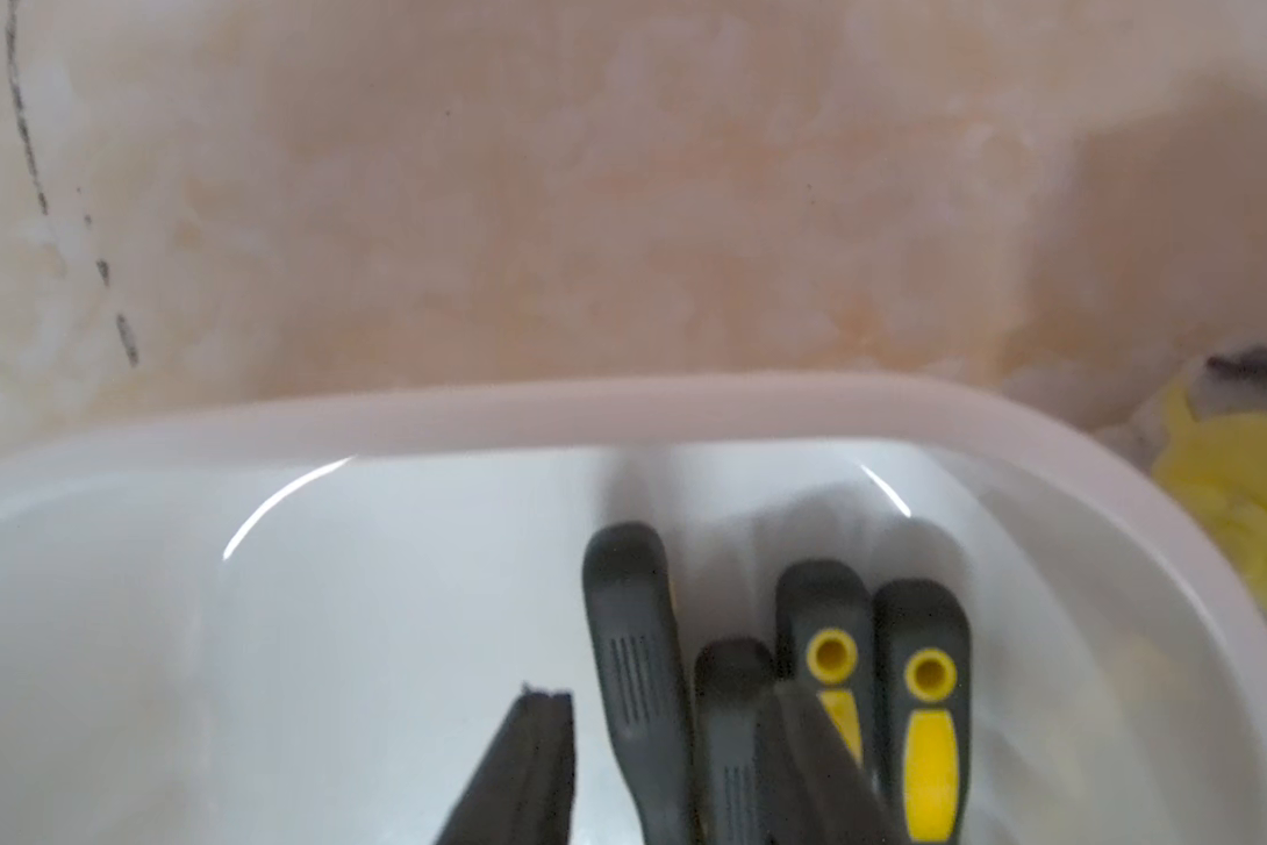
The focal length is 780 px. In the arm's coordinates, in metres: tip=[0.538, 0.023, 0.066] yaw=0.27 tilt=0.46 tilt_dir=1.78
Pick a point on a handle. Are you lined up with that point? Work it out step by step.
Handle: at (629, 582)
Spot straight below the gripper: (650, 646)
Offset right in the image ≈ -0.003 m
Offset up in the image ≈ 0.010 m
Image right, in the arm's axes = (cos(yaw), sin(yaw)) = (cos(0.27), sin(0.27)) = (0.964, 0.267)
Image up, in the arm's axes = (-sin(yaw), cos(yaw)) = (-0.267, 0.964)
Move = offset right · image right + offset up · image up = -0.003 · (0.964, 0.267) + 0.010 · (-0.267, 0.964) = (-0.006, 0.009) m
New position = tip + move = (0.538, 0.023) + (-0.006, 0.009) = (0.532, 0.032) m
Distance to move = √((-0.006)² + 0.009²) = 0.011 m
Lined up (within 0.02 m)? 0.011 < 0.02, so yes
